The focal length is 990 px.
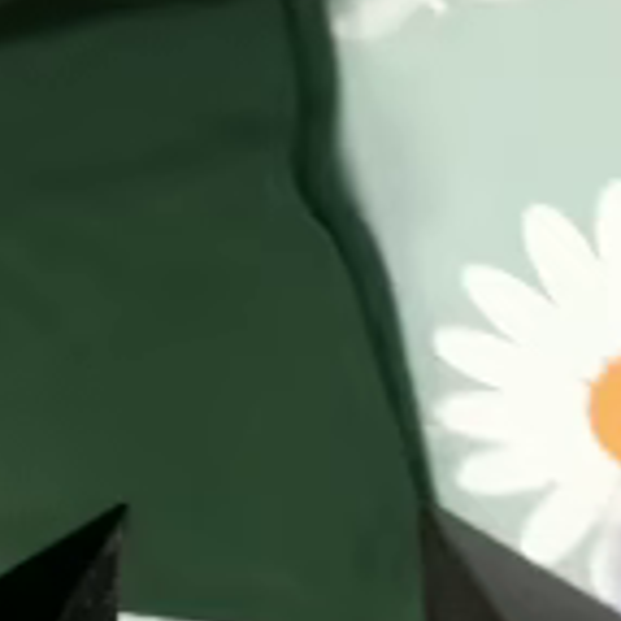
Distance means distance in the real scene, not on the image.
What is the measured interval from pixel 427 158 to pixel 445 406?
0.224ft

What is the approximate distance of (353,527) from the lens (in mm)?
302

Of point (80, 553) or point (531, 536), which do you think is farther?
point (531, 536)

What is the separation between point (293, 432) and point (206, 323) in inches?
1.64

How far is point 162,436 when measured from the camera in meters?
0.320

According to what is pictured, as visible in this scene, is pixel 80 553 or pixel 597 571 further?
pixel 597 571

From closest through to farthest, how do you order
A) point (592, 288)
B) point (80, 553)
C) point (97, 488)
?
point (80, 553) → point (592, 288) → point (97, 488)

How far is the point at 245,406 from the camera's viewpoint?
30.1 cm

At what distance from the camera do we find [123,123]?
0.283 meters

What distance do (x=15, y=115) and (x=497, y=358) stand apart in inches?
6.25

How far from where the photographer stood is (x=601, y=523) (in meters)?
0.266

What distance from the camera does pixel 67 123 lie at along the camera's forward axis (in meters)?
0.291

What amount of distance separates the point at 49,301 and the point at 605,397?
17.3 cm

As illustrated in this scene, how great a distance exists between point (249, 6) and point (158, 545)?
184mm

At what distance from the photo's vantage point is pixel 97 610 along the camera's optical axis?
0.540 feet

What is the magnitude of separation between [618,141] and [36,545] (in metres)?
0.255

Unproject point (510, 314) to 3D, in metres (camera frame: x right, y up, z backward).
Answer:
(0.051, -0.001, -0.255)

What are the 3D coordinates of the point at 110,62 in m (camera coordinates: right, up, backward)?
(-0.056, 0.069, -0.278)

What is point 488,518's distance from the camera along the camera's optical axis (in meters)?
0.281

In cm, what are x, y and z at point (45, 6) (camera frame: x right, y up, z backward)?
(-7.4, 8.5, -27.8)

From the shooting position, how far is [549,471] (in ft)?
0.876

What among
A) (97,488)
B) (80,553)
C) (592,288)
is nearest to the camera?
(80,553)
